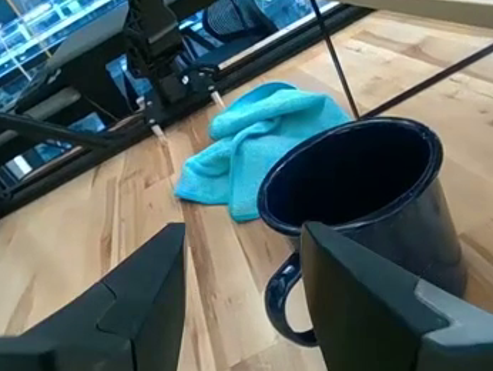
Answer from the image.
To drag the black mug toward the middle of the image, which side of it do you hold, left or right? left
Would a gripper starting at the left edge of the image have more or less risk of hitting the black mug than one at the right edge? less
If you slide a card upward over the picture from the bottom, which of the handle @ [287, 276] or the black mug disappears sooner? the handle
